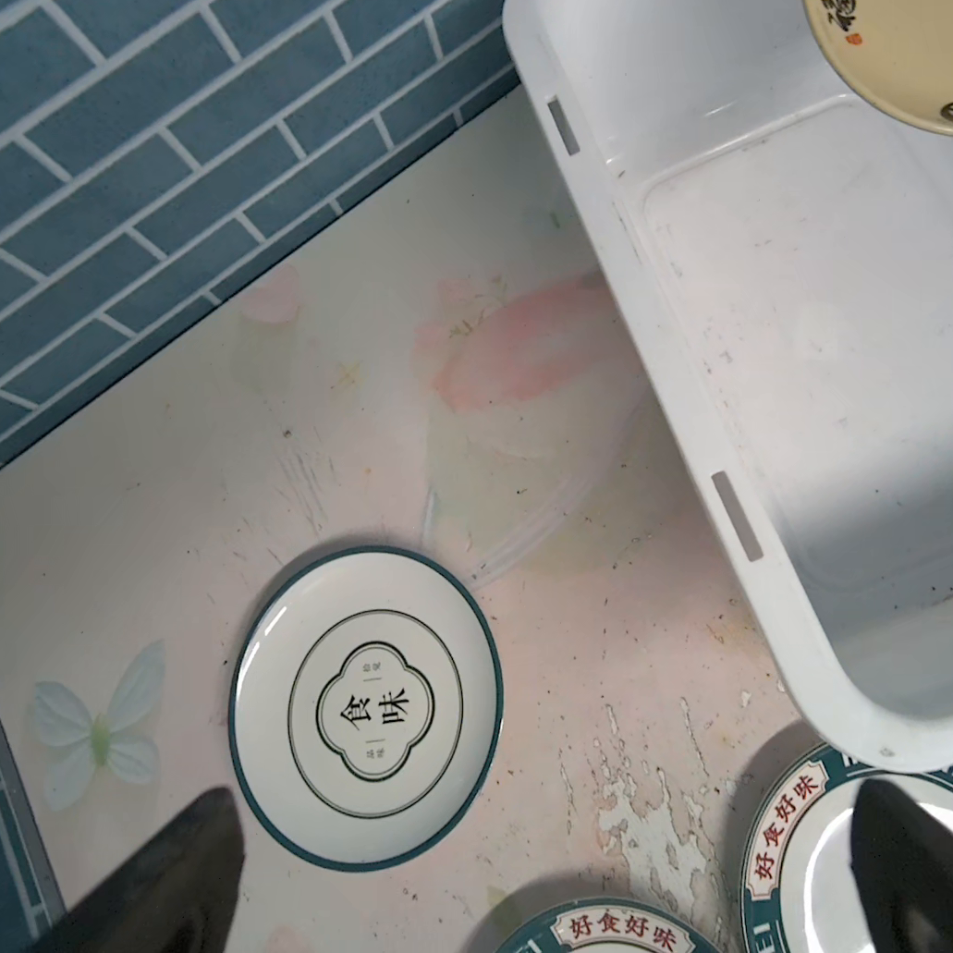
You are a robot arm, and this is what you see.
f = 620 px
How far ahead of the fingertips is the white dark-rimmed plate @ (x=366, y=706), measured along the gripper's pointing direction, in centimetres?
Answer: About 23.3 centimetres along the axis.
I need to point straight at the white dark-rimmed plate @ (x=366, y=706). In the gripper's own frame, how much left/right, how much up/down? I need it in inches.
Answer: It's 4.3 inches to the left and 9.1 inches down in the gripper's frame.
